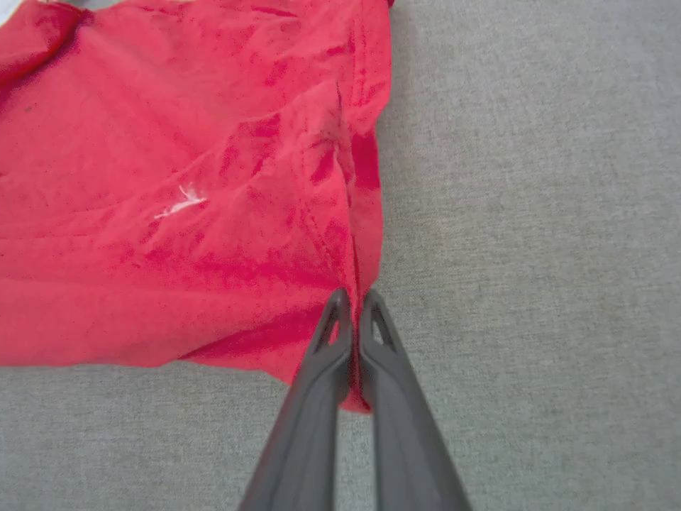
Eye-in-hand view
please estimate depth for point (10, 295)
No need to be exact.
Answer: 16 cm from the camera.
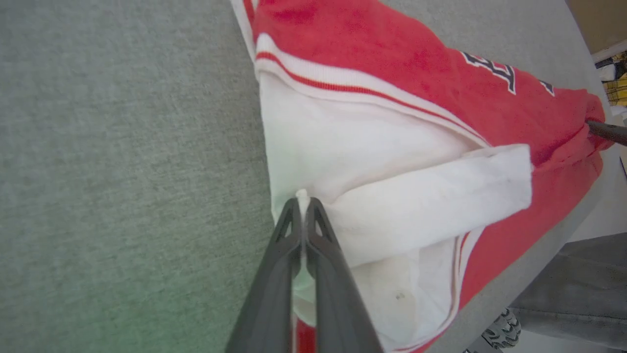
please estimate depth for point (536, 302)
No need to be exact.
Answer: 52 cm from the camera.
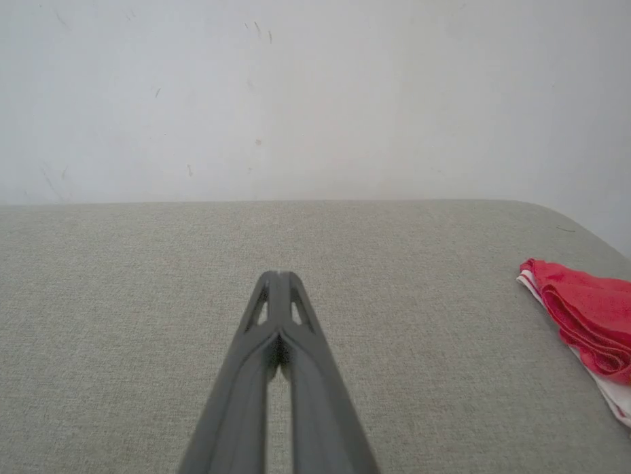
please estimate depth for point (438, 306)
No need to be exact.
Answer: 28 cm from the camera.
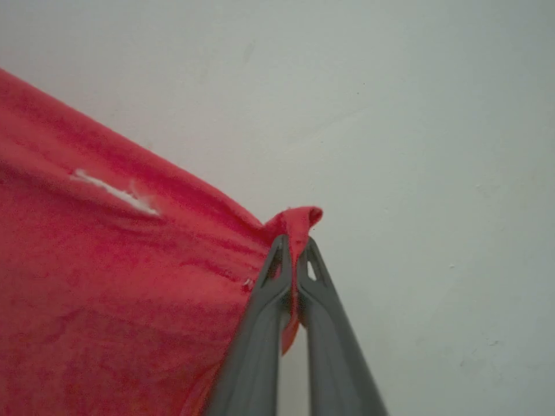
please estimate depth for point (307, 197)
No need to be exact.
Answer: 18 cm from the camera.
